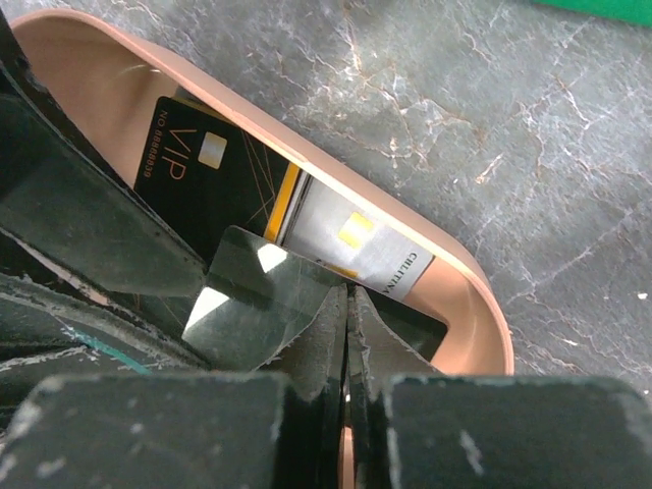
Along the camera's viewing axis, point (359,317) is 11.1 cm out.
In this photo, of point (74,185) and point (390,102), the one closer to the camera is point (74,185).
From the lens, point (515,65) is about 13.8 cm away.
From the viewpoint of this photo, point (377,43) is 14.9 cm away.
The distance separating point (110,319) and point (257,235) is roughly 6.1 cm.
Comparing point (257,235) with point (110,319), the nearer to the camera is point (110,319).
